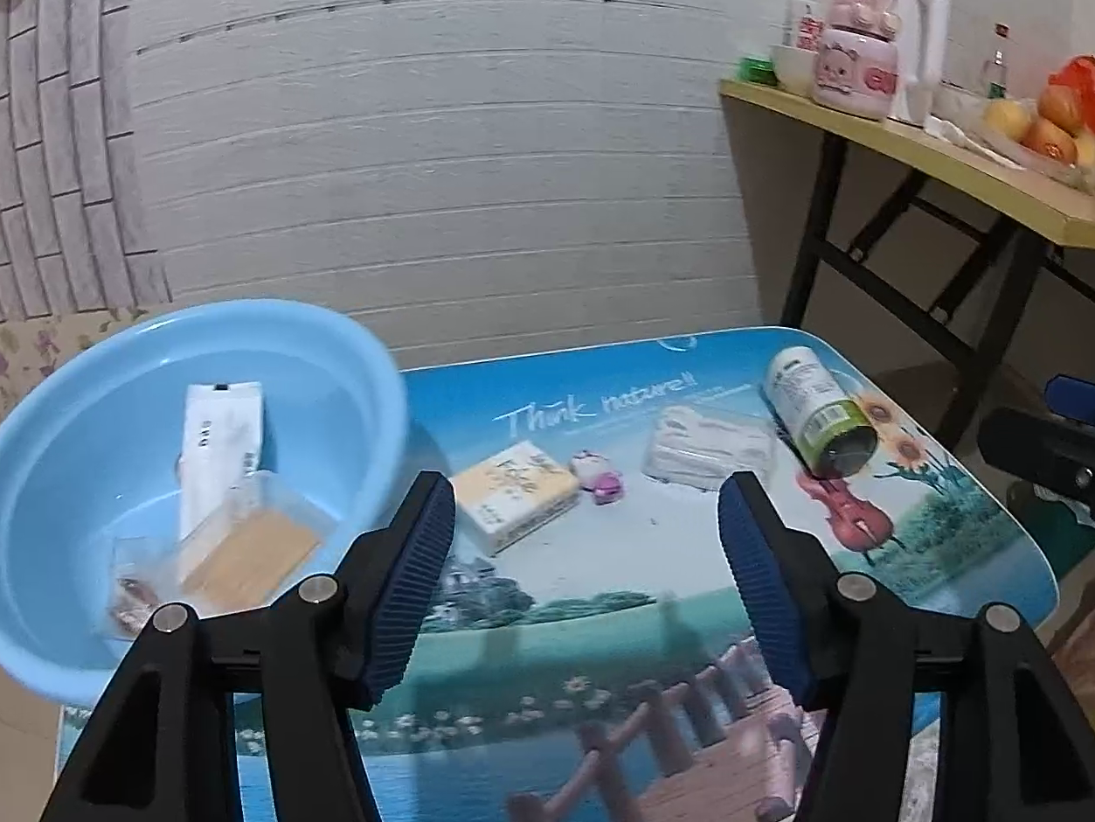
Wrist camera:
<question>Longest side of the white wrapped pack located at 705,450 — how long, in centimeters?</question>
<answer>7.4 cm</answer>
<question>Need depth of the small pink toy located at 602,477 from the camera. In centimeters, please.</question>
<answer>29.8 cm</answer>
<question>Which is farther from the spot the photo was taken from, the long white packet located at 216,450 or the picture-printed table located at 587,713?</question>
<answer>the long white packet</answer>
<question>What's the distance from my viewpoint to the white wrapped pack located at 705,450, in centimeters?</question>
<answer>31.7 cm</answer>
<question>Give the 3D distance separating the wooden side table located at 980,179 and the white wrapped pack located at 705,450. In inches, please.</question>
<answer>13.8 in</answer>
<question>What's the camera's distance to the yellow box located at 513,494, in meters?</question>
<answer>0.272 m</answer>
